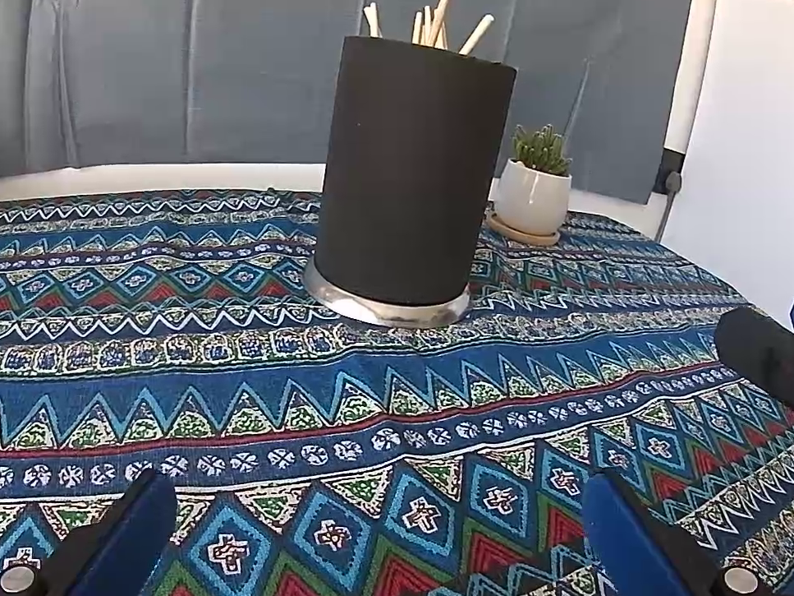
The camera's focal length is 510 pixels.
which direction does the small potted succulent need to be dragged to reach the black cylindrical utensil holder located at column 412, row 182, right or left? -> left
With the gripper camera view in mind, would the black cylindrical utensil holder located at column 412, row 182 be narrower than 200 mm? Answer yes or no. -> yes
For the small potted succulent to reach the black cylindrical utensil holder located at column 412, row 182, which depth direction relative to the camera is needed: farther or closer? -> closer
